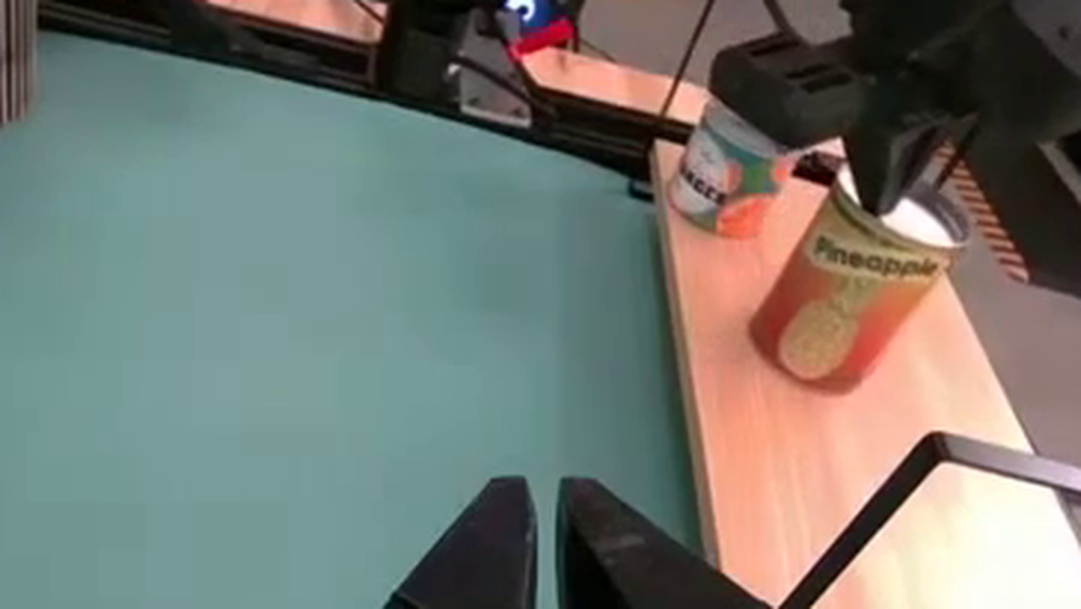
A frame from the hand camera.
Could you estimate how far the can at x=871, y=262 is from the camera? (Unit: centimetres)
approx. 45.0 centimetres
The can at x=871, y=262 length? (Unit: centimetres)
approx. 10.5 centimetres
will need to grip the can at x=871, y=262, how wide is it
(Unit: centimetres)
approx. 6.0 centimetres
